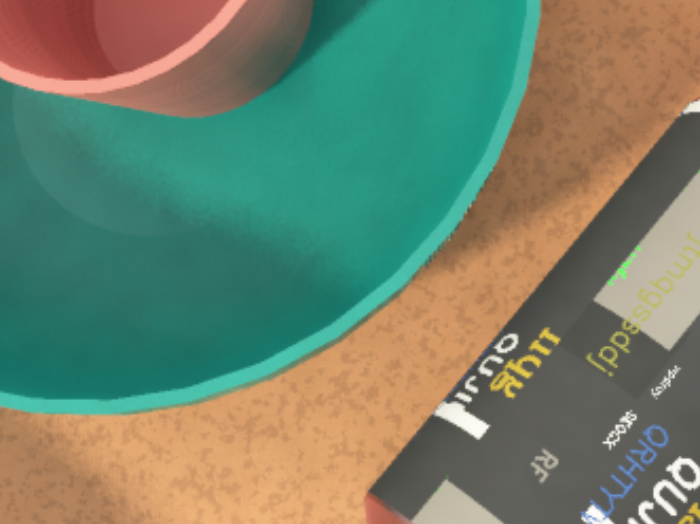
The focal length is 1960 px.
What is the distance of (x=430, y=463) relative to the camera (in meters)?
0.41

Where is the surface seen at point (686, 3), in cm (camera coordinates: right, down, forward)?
(8.4, -6.5, 49.1)

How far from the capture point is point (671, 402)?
0.40 meters

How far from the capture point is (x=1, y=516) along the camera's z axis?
1.557 ft

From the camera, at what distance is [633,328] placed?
0.40m

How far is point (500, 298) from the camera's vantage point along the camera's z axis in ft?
1.56

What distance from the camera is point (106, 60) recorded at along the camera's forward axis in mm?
494

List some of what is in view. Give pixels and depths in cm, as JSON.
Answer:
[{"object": "can", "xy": [656, 391], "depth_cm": 39.9}, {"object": "bowl", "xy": [96, 201], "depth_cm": 49.0}]

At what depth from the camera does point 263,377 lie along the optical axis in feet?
1.34

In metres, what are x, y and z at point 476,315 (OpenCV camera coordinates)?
(0.030, 0.013, 0.475)

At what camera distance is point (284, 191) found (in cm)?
48.4
